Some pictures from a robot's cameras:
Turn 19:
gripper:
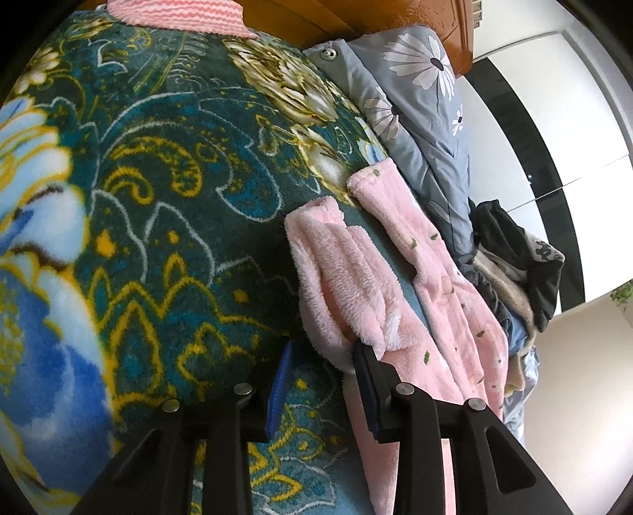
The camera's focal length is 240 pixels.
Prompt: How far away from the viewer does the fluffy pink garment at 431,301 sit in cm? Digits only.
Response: 28.3

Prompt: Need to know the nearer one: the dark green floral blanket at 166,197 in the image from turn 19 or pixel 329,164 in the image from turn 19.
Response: dark green floral blanket at 166,197 in the image from turn 19

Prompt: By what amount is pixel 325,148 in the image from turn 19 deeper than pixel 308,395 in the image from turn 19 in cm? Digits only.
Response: 12.9

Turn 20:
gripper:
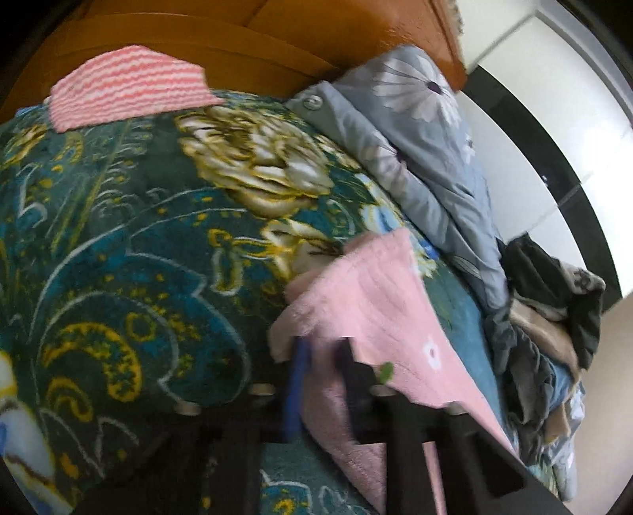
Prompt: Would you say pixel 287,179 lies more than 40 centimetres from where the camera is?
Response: nope

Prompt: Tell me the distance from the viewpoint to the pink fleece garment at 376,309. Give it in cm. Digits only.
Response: 15.9

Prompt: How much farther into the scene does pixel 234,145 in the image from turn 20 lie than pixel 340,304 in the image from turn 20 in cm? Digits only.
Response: 8.1

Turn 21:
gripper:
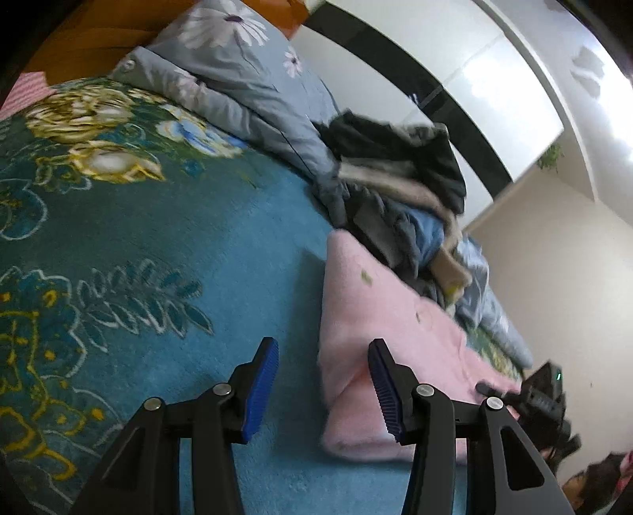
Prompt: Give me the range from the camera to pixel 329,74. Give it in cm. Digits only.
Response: 122.0

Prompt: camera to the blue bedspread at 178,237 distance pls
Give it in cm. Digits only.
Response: 17.9

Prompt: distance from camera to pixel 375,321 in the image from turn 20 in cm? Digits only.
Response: 15.5

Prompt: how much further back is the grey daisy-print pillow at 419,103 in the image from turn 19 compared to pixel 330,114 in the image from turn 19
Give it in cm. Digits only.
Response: 7.4

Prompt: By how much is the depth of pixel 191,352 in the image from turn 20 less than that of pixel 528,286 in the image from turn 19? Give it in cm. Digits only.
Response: 31.3

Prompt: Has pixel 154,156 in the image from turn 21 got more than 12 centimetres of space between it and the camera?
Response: yep

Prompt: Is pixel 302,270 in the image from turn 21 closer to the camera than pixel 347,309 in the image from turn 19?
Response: nope

